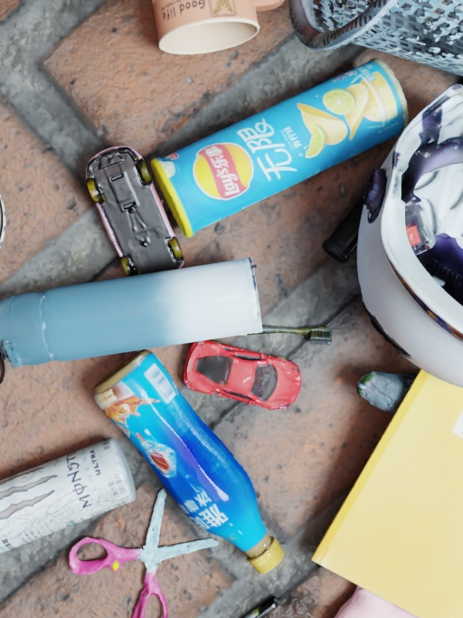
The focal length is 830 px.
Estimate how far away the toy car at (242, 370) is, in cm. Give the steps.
Edge pixels: (185, 361), (300, 389)
True size parallel to the image plane ≈ 10.5 cm
Apparent size = √((300 - 185)² + (389 - 361)²) = 118 px
Depth = focal length × true size / apparent size = 830 × 10.5 / 118 = 73.9 cm
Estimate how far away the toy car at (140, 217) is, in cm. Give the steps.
Edge pixels: (107, 147), (157, 271)
True size parallel to the image plane ≈ 11.5 cm
Apparent size = √((157 - 107)² + (271 - 147)²) = 134 px
Depth = focal length × true size / apparent size = 830 × 11.5 / 134 = 71.2 cm
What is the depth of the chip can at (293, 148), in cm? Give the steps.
Edge pixels: (165, 200), (400, 85)
True size parallel to the image plane ≈ 22.2 cm
Apparent size = √((400 - 165)² + (200 - 85)²) = 262 px
Depth = focal length × true size / apparent size = 830 × 22.2 / 262 = 70.3 cm
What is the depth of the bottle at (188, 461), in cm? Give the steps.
Edge pixels: (118, 370), (272, 569)
True size parallel to the image plane ≈ 21.7 cm
Apparent size = √((272 - 118)² + (569 - 370)²) = 252 px
Depth = focal length × true size / apparent size = 830 × 21.7 / 252 = 71.5 cm
